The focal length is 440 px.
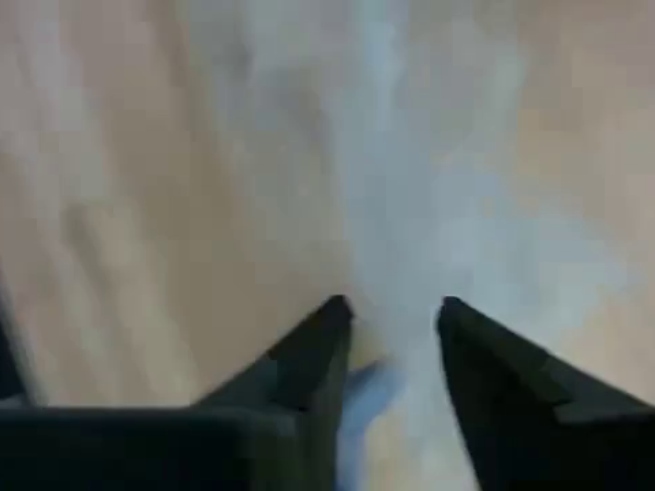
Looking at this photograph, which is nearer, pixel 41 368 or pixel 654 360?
pixel 654 360

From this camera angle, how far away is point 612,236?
0.732 ft

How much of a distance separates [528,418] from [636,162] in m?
0.216

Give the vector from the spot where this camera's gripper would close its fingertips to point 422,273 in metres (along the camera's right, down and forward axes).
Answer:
(0.034, -0.003, 0.140)

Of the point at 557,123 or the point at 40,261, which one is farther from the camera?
the point at 40,261

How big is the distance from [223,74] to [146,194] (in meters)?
0.086

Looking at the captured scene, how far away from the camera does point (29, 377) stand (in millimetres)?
310

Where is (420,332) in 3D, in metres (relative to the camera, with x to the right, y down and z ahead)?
(0.054, 0.050, 0.251)

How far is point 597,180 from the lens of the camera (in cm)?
22.2

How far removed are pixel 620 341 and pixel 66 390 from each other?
0.343m

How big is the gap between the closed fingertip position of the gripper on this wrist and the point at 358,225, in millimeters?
148

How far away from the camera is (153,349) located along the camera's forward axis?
28.9 centimetres

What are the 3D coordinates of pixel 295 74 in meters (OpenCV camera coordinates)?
(-0.017, -0.097, 0.252)

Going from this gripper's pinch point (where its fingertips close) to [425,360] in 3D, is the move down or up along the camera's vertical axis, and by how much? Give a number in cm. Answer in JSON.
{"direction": "down", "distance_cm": 4.8}

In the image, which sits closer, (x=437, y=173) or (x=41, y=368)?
(x=437, y=173)

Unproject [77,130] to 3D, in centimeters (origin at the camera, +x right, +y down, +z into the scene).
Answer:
(-15.4, -7.1, 28.6)

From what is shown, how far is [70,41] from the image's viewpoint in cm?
28.1

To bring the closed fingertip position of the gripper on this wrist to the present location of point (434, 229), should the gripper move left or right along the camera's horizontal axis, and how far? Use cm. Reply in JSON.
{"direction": "right", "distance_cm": 4.0}

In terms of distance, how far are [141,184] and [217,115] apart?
0.065 metres

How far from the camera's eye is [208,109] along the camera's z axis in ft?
0.872

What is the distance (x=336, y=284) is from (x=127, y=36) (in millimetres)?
193

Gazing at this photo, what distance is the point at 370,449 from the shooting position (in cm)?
26.4

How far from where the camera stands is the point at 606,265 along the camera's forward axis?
8.85 inches

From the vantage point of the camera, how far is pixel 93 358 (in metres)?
0.298

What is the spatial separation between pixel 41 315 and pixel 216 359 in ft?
0.402
